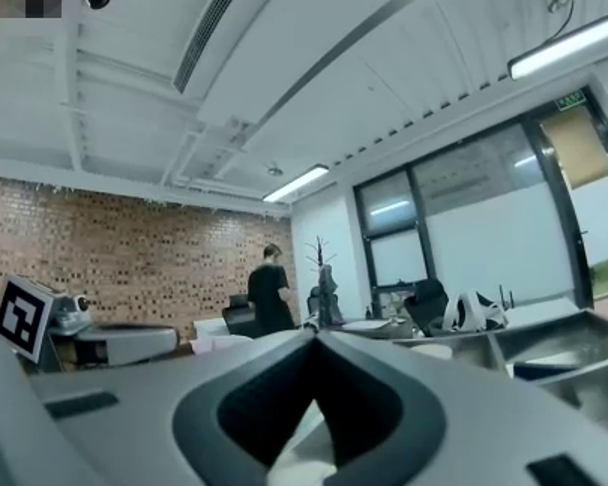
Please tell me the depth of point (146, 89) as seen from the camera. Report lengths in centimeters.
The camera is 150.0cm from point (146, 89).

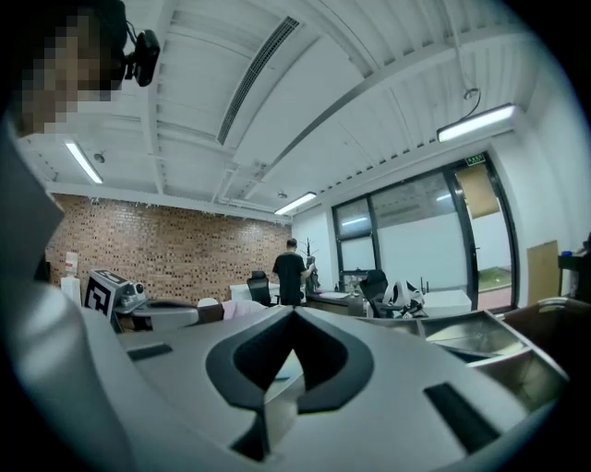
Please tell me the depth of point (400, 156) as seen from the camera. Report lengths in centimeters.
The camera is 202.2cm from point (400, 156).

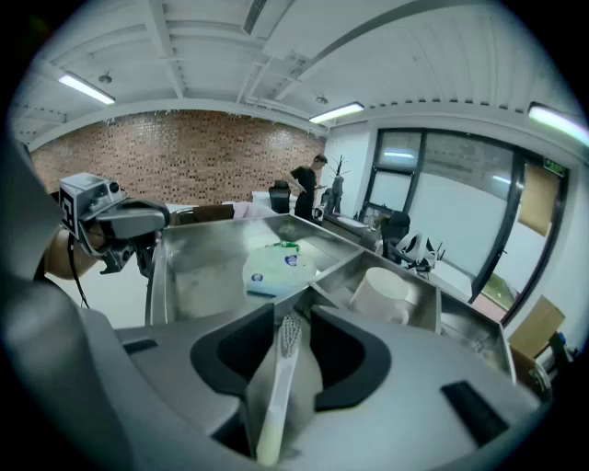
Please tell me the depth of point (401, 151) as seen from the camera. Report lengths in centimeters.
The camera is 207.7cm from point (401, 151).

